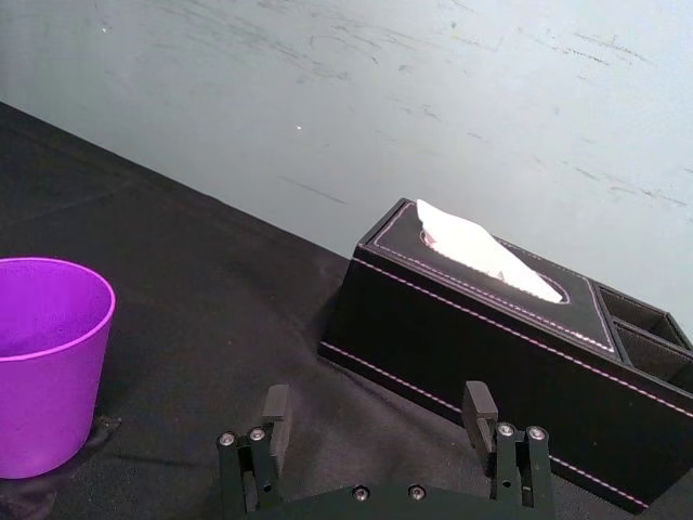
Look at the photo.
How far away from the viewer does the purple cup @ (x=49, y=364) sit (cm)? around 15.0 cm
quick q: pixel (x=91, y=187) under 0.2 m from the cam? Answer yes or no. no
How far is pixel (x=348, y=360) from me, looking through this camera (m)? around 0.305 m
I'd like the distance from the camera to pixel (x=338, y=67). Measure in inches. around 24.7 in
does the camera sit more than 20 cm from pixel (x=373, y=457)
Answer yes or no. yes
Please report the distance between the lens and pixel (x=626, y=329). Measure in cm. around 29.1 cm
